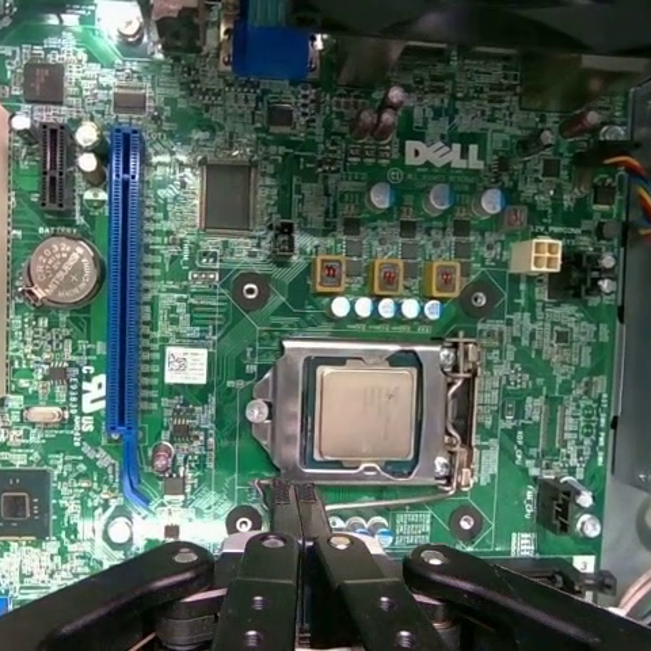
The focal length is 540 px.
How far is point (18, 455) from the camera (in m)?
0.167
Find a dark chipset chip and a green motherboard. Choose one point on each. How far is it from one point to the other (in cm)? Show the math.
Dark chipset chip: pixel (42, 77), depth ≈ 16.1 cm
Green motherboard: pixel (277, 213), depth ≈ 17.0 cm
Difference in the image plane ≈ 8.1 cm
Depth difference = 17.0 - 16.1 = 0.9 cm
Straight-line distance = sqrt(difference in the image plane^2 + depth difference^2) = sqrt(8.1^2 + 0.9^2) = 8.1 cm
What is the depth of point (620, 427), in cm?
19.1
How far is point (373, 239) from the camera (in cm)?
17.3
